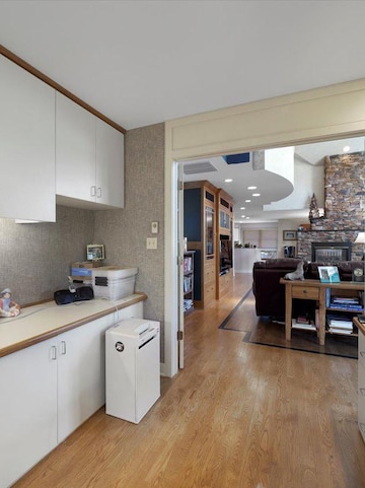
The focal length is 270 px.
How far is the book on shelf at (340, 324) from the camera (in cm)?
327.9
